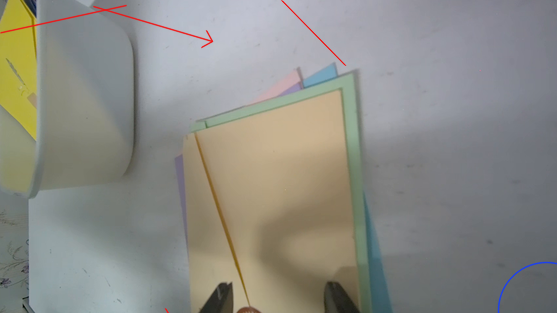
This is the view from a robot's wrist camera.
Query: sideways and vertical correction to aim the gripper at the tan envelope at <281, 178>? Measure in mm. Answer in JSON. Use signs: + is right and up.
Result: {"right_mm": 3, "up_mm": 34}
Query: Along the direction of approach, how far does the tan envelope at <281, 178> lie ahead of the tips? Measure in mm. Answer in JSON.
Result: {"estimate_mm": 36}
